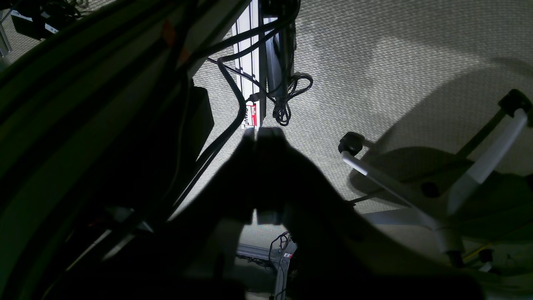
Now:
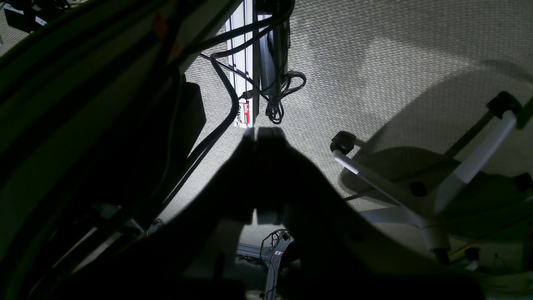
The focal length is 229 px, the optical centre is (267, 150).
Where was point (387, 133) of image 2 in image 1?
[397, 133]
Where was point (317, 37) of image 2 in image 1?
[324, 38]
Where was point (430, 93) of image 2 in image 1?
[440, 91]
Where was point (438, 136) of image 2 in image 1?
[449, 136]
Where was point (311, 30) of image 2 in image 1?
[317, 31]
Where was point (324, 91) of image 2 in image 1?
[331, 92]
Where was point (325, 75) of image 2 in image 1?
[332, 76]
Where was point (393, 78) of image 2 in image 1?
[401, 78]
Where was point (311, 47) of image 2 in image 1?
[317, 48]
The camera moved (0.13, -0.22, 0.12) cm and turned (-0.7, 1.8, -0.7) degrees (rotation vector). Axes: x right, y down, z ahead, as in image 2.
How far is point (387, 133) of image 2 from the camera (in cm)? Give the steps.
Match in image 1: (397, 133)
Lens distortion: small
Corrected for the turn = (397, 133) rotated by (0.7, -1.8, 0.7) degrees = (388, 132)
Shift in x = 388 - 387 = 1 px, too small to triangulate
Depth ≈ 62.3 cm
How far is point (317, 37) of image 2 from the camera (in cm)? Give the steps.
Match in image 1: (324, 38)
Lens distortion: small
Corrected for the turn = (324, 38) rotated by (0.7, -1.8, 0.7) degrees = (318, 36)
Shift in x = 318 - 317 = 1 px, too small to triangulate
Depth ≈ 47.7 cm
